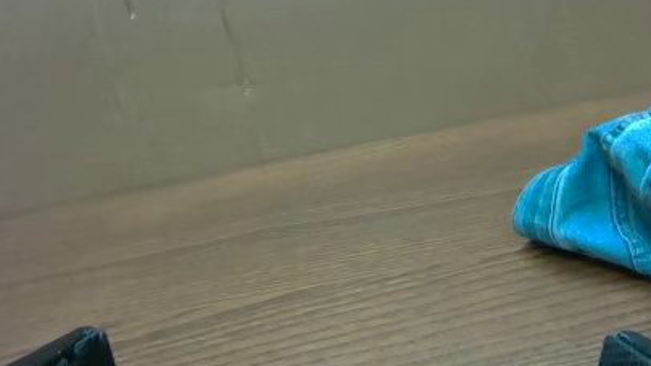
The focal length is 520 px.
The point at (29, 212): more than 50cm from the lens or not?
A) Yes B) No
A)
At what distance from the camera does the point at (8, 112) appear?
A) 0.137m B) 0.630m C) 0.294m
B)
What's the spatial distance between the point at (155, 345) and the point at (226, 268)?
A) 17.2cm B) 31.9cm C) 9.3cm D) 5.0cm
C)
